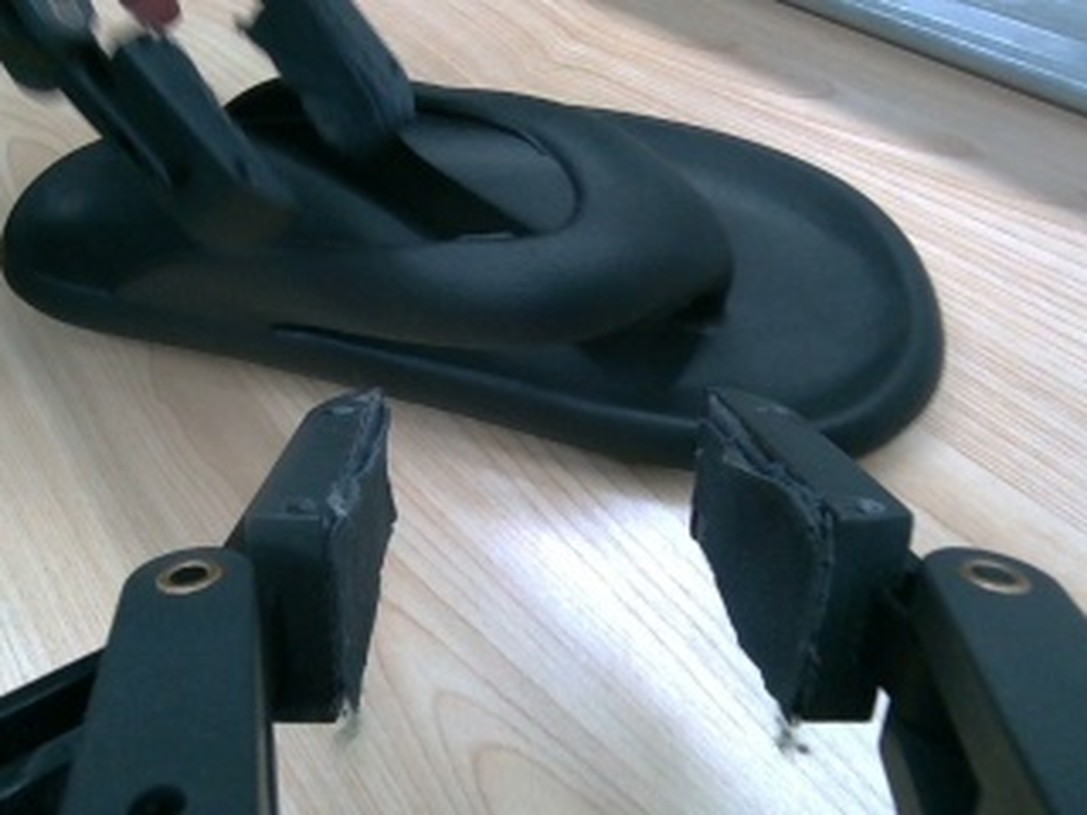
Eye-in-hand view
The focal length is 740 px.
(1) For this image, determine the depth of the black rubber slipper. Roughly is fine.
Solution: Approximately 16 centimetres
